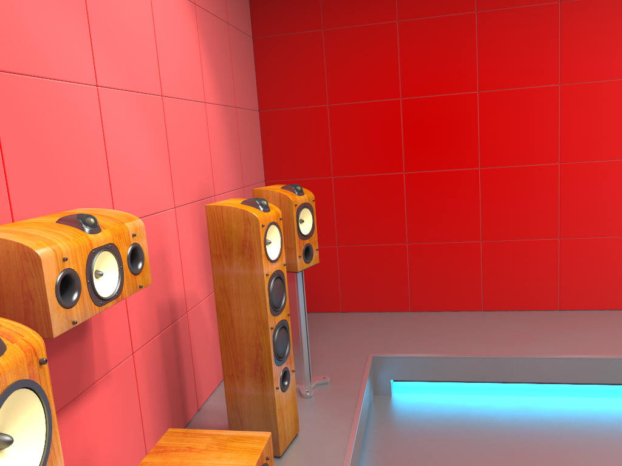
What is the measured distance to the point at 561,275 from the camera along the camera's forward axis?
3.63 metres

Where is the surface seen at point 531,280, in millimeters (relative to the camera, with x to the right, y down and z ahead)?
(1502, 321, 3674)

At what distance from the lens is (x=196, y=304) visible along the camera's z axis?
266 centimetres

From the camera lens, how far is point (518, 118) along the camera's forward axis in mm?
3511

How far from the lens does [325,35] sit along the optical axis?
3.65m

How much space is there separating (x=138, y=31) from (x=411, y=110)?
1.99m

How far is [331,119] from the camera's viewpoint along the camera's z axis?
374 centimetres

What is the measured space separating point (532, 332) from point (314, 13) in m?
2.51

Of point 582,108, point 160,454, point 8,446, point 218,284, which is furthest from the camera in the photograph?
point 582,108

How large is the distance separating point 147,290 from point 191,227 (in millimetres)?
511

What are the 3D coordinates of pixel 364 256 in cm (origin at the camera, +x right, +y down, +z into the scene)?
(38, 17, 387)

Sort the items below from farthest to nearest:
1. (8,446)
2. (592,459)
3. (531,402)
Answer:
(531,402)
(592,459)
(8,446)

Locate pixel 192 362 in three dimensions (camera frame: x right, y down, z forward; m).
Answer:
(-0.57, 0.62, 2.59)

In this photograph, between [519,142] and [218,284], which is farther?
[519,142]

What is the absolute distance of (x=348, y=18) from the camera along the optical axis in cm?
361

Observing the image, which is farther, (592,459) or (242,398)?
(592,459)

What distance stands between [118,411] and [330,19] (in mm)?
2803

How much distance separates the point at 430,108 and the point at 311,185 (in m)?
0.98

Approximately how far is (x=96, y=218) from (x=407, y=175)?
2507 mm

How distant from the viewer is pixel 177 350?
95.9 inches

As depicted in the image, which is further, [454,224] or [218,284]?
[454,224]

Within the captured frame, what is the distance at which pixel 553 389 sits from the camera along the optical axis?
3.10m

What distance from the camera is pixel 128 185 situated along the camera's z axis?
81.9 inches
